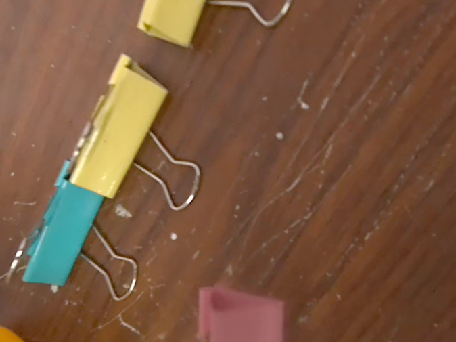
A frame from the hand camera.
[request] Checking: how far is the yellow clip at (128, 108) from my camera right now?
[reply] approximately 0.184 metres
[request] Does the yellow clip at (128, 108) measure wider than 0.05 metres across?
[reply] no
